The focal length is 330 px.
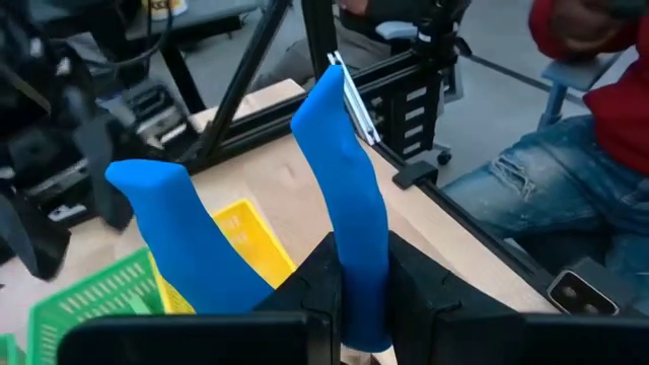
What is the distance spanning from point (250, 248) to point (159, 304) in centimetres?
11.2

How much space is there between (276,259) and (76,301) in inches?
7.99

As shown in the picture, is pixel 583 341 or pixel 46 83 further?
pixel 46 83

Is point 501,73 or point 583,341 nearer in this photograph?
point 583,341

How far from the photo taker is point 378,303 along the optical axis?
83 millimetres

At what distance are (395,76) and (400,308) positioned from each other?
0.588m

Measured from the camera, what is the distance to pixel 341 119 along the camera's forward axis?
0.078 meters

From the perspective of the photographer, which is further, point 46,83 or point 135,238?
point 135,238

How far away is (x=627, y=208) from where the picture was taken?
50.3cm

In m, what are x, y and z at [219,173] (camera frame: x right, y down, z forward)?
(-0.165, -0.019, 0.504)

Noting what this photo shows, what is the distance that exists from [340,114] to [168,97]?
195 millimetres

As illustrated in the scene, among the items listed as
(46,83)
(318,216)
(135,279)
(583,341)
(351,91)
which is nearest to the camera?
(583,341)

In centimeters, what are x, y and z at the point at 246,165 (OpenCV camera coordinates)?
(-12.4, -3.1, 50.9)

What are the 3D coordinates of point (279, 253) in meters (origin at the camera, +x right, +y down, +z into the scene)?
(-0.046, 0.066, 0.318)

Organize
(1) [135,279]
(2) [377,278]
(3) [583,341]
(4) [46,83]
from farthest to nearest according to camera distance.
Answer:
(1) [135,279]
(4) [46,83]
(2) [377,278]
(3) [583,341]

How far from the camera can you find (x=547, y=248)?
581 mm

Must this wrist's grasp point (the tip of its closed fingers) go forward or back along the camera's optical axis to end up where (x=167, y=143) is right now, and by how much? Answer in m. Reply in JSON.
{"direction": "forward", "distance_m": 0.133}

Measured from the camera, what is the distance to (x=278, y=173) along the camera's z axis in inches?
19.11

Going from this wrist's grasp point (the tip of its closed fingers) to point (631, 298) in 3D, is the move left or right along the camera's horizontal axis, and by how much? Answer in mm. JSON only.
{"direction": "right", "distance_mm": 221}

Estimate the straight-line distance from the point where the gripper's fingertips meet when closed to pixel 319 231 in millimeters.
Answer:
292

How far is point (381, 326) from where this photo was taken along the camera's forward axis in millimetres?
85

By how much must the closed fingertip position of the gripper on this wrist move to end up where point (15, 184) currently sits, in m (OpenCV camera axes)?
(-0.207, -0.020, 0.096)

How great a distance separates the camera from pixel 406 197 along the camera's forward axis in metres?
0.419

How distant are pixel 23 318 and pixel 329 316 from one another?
0.478 m

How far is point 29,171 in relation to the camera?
208 mm

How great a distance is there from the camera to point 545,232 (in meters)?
0.582

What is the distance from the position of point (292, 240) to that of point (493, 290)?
220 millimetres
